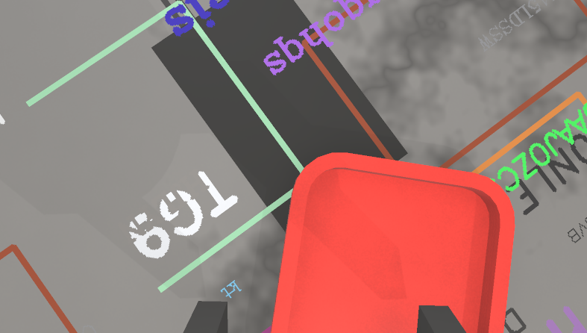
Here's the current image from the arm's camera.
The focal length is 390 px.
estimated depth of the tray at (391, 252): 0.164 metres
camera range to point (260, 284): 0.164 metres
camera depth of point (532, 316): 0.167 metres
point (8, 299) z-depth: 0.161 metres
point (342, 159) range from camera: 0.158 metres
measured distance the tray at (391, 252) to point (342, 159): 0.045 metres
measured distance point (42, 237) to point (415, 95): 0.169 metres
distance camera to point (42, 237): 0.163 metres
